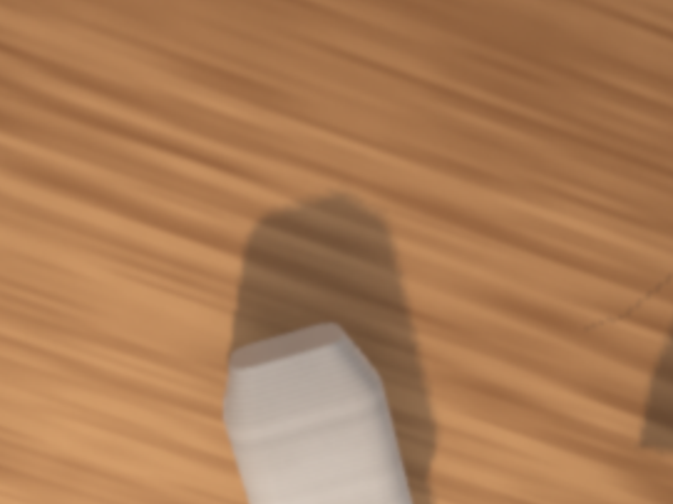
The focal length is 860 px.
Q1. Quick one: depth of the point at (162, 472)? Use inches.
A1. 4.3

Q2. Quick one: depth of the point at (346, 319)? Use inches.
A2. 4.3

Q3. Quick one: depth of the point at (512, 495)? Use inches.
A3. 4.5

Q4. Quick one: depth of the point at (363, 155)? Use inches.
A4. 4.2

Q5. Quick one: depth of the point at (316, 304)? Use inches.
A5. 4.3

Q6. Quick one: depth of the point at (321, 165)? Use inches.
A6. 4.2

